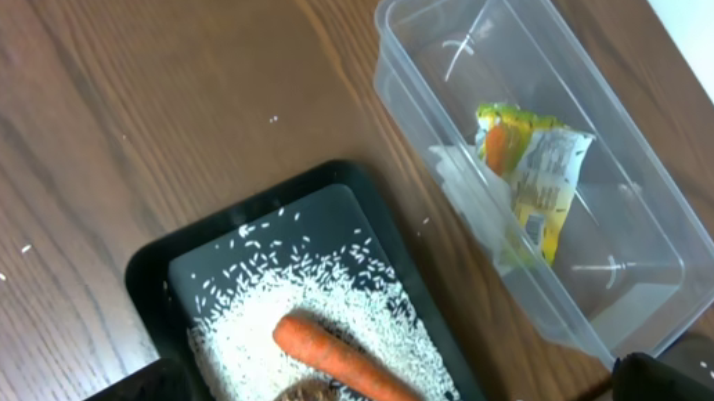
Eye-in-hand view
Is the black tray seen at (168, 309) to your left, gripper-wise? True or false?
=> True.
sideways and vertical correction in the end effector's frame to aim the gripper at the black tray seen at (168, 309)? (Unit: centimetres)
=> Left by 17.7cm and down by 13.7cm.
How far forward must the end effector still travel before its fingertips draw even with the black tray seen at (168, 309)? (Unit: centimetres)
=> 20.3cm.
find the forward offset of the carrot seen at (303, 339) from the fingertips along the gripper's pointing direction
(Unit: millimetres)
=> 188mm.
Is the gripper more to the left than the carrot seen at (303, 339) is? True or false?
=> False.
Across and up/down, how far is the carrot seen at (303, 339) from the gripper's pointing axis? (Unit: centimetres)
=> Left by 7.3cm and down by 15.2cm.
